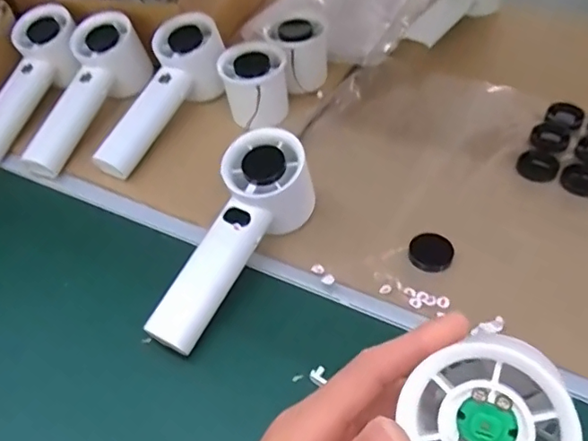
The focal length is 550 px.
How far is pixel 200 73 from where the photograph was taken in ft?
1.563

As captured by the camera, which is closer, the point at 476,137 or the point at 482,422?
the point at 482,422

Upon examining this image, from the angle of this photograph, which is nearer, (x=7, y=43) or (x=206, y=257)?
(x=206, y=257)

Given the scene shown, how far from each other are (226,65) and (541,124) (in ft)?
0.868

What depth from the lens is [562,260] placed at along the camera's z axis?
0.372m

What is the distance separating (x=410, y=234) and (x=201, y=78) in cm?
22.8

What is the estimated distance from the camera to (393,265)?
37.4cm

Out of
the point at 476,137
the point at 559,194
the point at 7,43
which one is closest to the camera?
the point at 559,194

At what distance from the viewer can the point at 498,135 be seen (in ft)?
1.482

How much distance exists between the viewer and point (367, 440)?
192mm

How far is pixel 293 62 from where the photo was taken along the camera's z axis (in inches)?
18.57

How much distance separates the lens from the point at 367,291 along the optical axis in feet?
1.198

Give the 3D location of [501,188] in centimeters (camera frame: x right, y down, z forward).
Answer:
(15.7, -2.4, 41.7)

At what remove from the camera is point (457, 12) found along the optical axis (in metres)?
0.552

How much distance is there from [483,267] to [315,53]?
0.763 feet

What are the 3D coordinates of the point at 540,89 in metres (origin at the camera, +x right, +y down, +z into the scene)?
(0.235, -0.125, 0.527)

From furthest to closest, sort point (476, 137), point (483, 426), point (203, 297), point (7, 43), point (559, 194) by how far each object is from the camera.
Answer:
point (7, 43)
point (476, 137)
point (559, 194)
point (203, 297)
point (483, 426)

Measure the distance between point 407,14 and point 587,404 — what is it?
0.409 meters

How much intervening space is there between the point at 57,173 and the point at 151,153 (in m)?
0.079

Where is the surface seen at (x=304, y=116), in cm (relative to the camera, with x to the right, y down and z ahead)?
(0.9, -9.0, 48.3)

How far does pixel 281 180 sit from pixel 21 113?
27.9 centimetres

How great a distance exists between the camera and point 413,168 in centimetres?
43.5

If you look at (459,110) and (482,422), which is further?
(459,110)
